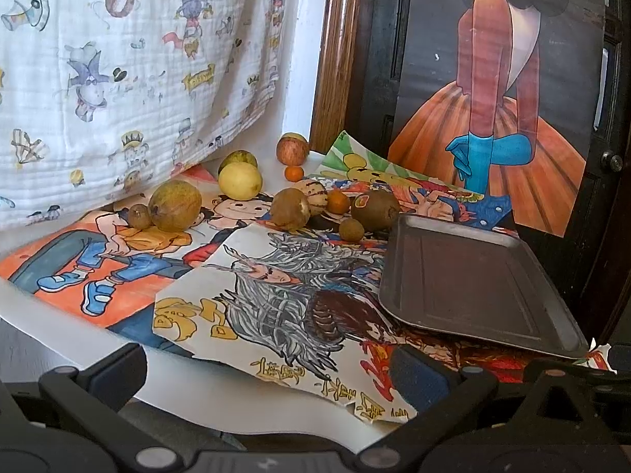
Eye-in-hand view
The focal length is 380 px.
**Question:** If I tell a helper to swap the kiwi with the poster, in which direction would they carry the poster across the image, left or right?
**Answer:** left

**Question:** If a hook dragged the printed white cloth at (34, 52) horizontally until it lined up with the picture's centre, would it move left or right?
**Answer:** right

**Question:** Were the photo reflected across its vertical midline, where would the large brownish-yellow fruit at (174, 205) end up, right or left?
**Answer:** right

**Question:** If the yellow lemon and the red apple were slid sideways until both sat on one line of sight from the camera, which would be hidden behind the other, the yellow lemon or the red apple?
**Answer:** the red apple

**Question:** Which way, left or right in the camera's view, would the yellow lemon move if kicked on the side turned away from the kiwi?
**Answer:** right

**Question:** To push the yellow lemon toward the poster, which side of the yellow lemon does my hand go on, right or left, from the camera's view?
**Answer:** left

